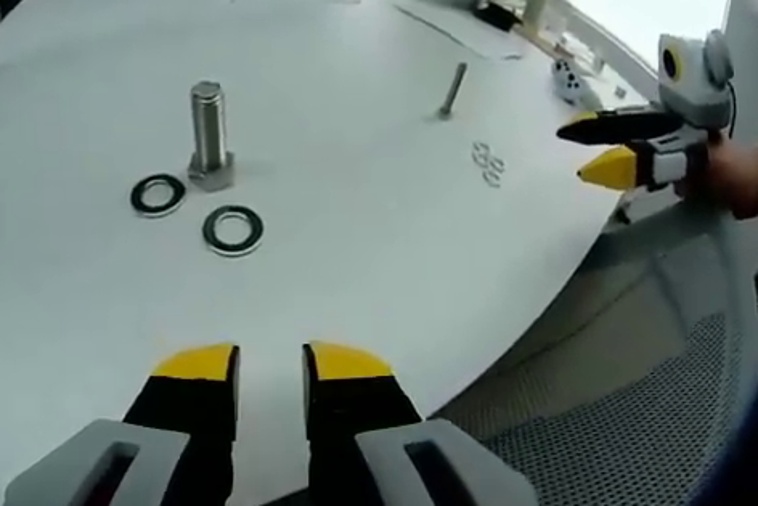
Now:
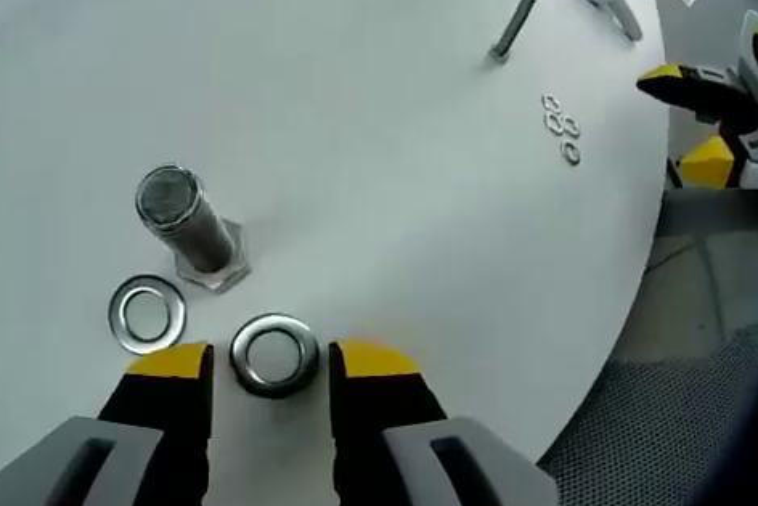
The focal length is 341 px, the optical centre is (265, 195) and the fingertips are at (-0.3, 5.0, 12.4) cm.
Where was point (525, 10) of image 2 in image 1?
[460, 75]
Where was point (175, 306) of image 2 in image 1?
[179, 194]
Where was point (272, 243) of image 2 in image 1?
[250, 175]
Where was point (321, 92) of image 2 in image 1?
[305, 115]
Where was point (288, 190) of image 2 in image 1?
[267, 153]
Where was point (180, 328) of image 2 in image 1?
[177, 206]
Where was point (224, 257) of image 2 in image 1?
[219, 164]
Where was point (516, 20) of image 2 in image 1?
[454, 84]
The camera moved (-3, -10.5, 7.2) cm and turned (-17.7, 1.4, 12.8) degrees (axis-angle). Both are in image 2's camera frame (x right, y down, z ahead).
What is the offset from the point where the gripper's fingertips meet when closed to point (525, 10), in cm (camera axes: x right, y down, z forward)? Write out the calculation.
Match in image 1: (460, 75)
Lens distortion: too large to triangulate
Depth ≈ 14.9 cm
Right of the camera ≈ 17.2 cm
Down from the camera ≈ -12.2 cm
Offset = (right, down, depth) − fingertips = (17.2, -12.2, 14.9) − (-0.3, 5.0, 12.4) = (17.5, -17.2, 2.5) cm
Would the fingertips close on that exact spot? no
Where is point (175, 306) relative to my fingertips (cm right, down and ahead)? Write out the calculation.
Match in image 1: (179, 194)
Lens distortion: small
With the camera's turn undone = (179, 194) rotated by (17.7, -1.4, -12.8) degrees = (156, 107)
Disparity in y = 107 − 306 = -199 px
Pixels from centre = 107 − 195 = -88 px
Depth = (focal length × move down − pixels from centre × move ahead) ÷ disparity = (341 × (-10.5) − (-88) × 7.2) ÷ (-199) = (-3580.5 − (-633.6)) ÷ (-199) = -2946.9 ÷ (-199) = 14.8 cm
Right of the camera ≈ -4.1 cm
Down from the camera ≈ 5.1 cm
Offset = (right, down, depth) − fingertips = (-4.1, 5.1, 14.8) − (-0.3, 5.0, 12.4) = (-3.8, 0.1, 2.4) cm
Would the fingertips close on that exact spot? no
